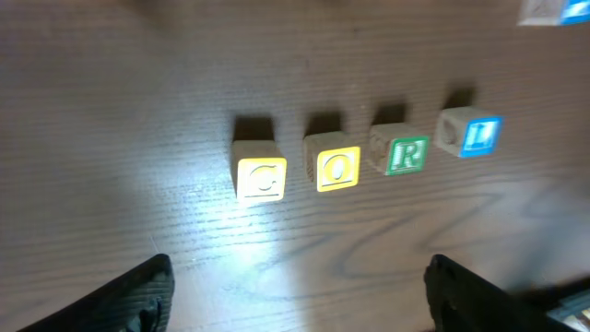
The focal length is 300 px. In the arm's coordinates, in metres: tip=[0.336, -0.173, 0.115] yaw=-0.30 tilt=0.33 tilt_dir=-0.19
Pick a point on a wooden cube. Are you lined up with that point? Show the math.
Wooden cube: at (330, 151)
Going straight down, the gripper lands at: (244, 161)
Gap right in the image ≈ 0.055 m
Gap up in the image ≈ 0.001 m
Image right, in the arm's axes = (cos(yaw), sin(yaw)) = (cos(-0.30), sin(-0.30)) = (0.955, -0.296)
Image up, in the arm's axes = (-sin(yaw), cos(yaw)) = (0.296, 0.955)
Move = gap right × image right + gap up × image up = 0.055 × (0.955, -0.296) + 0.001 × (0.296, 0.955) = (0.053, -0.015) m
Target = tip + move = (0.336, -0.173) + (0.053, -0.015) = (0.389, -0.188) m
Length of the move = √(0.053² + (-0.015)²) = 0.055 m
Lined up (within 0.02 m)? 0.055 ≥ 0.02, so no
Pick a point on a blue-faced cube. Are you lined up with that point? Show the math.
Blue-faced cube: at (467, 127)
Going straight down, the gripper lands at: (244, 161)
Gap right in the image ≈ 0.165 m
Gap up in the image ≈ 0.008 m
Image right, in the arm's axes = (cos(yaw), sin(yaw)) = (cos(-0.30), sin(-0.30)) = (0.955, -0.296)
Image up, in the arm's axes = (-sin(yaw), cos(yaw)) = (0.296, 0.955)
Move = gap right × image right + gap up × image up = 0.165 × (0.955, -0.296) + 0.008 × (0.296, 0.955) = (0.160, -0.041) m
Target = tip + move = (0.336, -0.173) + (0.160, -0.041) = (0.496, -0.214) m
Length of the move = √(0.160² + (-0.041)²) = 0.165 m
Lined up (within 0.02 m)? 0.165 ≥ 0.02, so no
